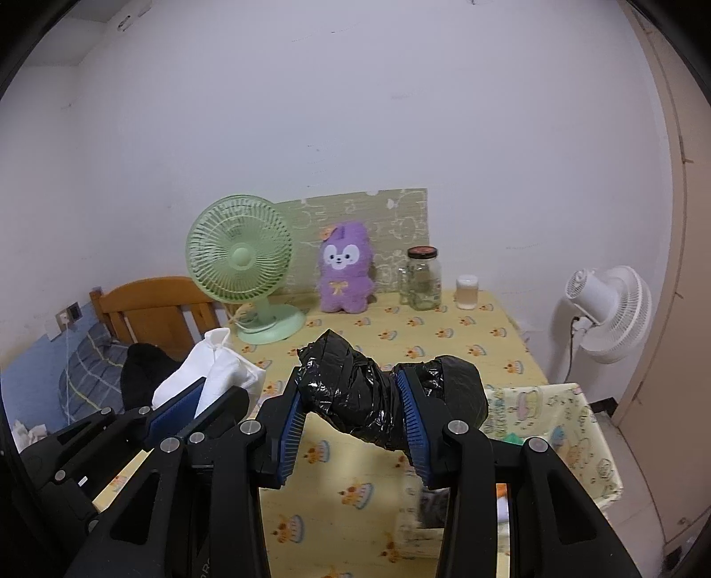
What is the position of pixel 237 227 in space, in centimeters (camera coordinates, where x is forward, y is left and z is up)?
(45.5, 21.1, 14.4)

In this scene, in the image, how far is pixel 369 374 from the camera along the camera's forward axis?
110 mm

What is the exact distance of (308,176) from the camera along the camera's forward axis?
652mm

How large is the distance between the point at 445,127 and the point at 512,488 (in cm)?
72.8

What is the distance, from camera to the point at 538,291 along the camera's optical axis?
69.9 cm

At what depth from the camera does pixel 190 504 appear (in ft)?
0.172

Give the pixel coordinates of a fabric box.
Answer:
(578, 427)

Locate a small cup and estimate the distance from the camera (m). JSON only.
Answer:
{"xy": [468, 291], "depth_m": 0.604}

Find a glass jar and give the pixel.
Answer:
[422, 280]

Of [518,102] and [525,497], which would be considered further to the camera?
[518,102]

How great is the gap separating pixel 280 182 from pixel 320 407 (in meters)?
0.698

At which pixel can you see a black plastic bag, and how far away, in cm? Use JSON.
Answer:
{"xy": [382, 396], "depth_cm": 10.5}

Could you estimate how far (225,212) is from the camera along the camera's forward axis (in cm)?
43.7

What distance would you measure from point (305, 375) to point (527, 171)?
30.39 inches

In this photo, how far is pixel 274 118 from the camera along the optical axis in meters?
0.584

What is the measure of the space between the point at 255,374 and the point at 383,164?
630mm

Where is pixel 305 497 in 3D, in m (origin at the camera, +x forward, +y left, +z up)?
(0.259, 0.056, -0.222)

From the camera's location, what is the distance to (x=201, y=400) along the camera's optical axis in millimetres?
123

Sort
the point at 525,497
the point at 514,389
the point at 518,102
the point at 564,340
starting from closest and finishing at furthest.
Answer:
the point at 525,497
the point at 514,389
the point at 518,102
the point at 564,340

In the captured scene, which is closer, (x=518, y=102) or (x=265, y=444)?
(x=265, y=444)

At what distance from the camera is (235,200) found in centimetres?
43.5
